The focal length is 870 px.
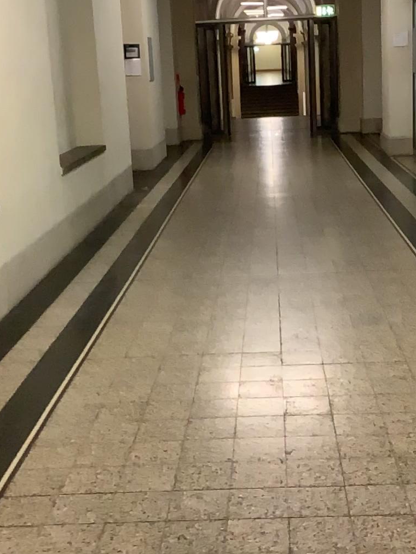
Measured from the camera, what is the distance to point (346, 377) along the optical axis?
4061mm

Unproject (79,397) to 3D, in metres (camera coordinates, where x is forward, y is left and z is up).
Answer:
(3.99, 0.58, -0.54)

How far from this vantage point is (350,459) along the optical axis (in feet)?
10.7

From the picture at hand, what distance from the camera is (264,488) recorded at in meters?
3.10

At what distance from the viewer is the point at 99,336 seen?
483 cm

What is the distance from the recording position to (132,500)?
121 inches

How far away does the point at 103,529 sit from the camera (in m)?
2.90

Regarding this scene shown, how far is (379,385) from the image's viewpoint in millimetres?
3937

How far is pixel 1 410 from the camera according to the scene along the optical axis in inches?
155

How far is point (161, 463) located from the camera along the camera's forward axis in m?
3.33
